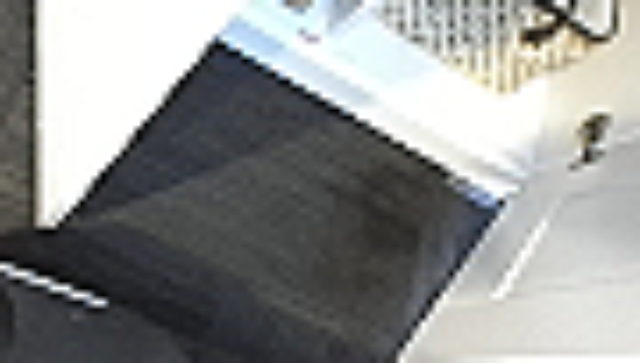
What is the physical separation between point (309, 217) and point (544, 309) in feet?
1.048

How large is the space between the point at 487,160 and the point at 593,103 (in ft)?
0.573

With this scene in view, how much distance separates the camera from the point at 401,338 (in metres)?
0.933

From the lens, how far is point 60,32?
1.945 feet

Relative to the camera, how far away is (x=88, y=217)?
0.728 m

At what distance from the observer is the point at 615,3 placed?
0.960 meters

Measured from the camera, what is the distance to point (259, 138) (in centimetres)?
88.7

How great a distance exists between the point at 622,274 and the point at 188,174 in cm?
50.9

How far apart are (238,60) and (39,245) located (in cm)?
38.2

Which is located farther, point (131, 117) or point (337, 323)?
point (337, 323)

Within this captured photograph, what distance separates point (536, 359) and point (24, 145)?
60.9cm

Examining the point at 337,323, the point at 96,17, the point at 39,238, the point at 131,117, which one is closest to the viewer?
the point at 131,117

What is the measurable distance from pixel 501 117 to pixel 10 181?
2.422ft

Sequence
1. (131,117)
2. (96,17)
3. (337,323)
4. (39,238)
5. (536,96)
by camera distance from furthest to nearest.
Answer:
(536,96)
(337,323)
(39,238)
(96,17)
(131,117)

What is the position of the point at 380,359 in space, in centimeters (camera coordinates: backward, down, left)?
(-90.4, 25.0, -8.3)

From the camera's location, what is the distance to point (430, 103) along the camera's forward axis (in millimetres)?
984

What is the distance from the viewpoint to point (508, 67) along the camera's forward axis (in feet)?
3.267

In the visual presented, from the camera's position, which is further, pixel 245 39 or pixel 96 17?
pixel 245 39

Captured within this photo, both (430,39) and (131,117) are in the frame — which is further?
(430,39)

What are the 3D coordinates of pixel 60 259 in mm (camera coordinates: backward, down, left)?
(-698, 89, 297)

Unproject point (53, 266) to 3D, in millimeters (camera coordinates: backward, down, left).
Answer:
(-690, 97, 302)

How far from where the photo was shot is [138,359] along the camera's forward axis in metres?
0.457

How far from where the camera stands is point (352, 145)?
3.198 feet
